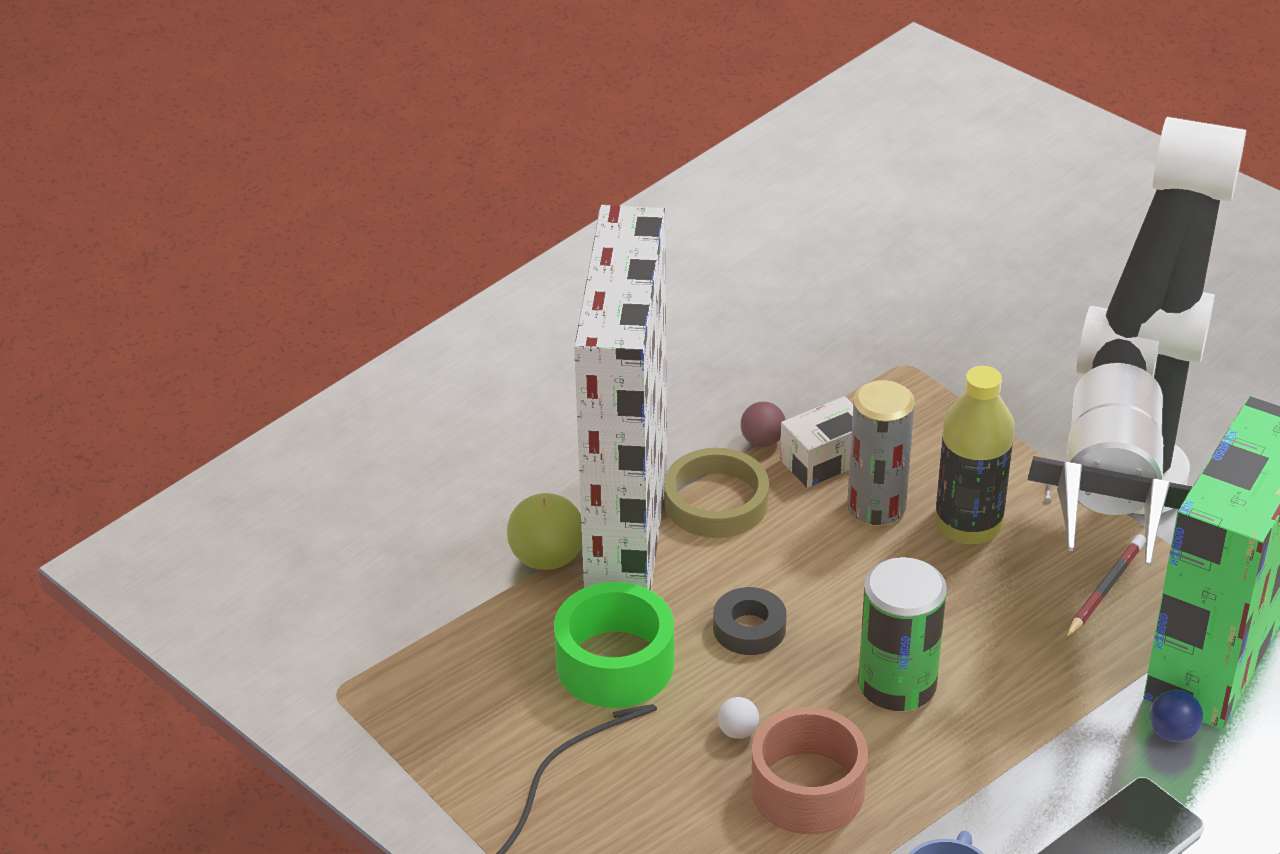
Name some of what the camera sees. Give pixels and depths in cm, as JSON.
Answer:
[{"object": "can", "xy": [880, 452], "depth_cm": 210.0}]

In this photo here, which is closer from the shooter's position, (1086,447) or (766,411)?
(1086,447)

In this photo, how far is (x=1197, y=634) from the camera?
75.86 inches

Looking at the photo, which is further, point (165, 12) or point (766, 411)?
point (165, 12)

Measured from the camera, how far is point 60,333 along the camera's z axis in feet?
11.133

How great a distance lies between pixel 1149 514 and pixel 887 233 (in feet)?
2.187

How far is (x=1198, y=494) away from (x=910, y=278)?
620 millimetres

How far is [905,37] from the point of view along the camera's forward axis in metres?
2.778

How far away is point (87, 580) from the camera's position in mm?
2127

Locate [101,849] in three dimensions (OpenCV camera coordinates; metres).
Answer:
(-0.605, 0.475, 2.698)

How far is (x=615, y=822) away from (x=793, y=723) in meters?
0.164

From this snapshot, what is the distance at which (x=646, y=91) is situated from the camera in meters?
3.836

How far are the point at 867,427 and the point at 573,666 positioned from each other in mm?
336

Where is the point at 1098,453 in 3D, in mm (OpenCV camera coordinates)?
(368, 21, 1928)

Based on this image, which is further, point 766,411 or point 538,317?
point 538,317

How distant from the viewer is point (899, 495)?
2142 millimetres

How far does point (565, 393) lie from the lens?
7.578 feet

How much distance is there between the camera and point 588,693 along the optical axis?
199.9 cm
